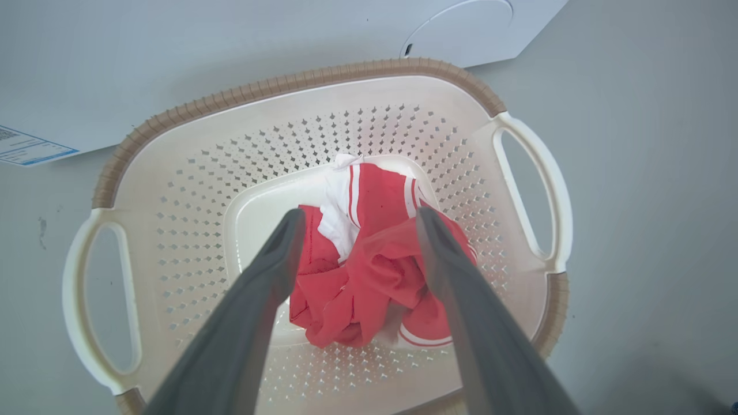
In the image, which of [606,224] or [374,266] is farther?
[606,224]

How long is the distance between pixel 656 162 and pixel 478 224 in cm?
33.2

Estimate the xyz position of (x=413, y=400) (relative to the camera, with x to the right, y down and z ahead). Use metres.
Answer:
(0.031, 0.133, 0.185)

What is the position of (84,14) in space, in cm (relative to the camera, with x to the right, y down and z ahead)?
(-17.4, -11.4, 16.3)

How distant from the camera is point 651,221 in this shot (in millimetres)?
367

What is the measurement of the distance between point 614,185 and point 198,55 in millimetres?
505

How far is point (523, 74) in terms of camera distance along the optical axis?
40.0 cm

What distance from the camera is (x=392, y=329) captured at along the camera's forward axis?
0.243m

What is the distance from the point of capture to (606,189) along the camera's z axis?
37.3cm

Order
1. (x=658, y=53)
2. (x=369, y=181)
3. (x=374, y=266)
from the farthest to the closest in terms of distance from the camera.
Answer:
(x=658, y=53) → (x=369, y=181) → (x=374, y=266)

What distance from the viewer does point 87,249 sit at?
0.174 m

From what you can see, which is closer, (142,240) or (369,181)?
(142,240)

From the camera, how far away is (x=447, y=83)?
0.737 ft

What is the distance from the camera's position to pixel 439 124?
0.265 metres

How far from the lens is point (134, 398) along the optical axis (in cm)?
16.7

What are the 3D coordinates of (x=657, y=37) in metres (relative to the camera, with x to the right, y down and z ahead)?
(0.468, -0.261, 0.427)

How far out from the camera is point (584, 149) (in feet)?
1.257

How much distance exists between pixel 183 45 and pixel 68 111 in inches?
5.46

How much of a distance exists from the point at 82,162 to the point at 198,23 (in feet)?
0.939

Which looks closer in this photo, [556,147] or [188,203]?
[188,203]

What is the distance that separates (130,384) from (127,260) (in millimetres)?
82

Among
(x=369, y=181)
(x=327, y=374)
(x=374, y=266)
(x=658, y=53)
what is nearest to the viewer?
(x=374, y=266)

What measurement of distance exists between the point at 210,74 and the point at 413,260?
9.30 inches
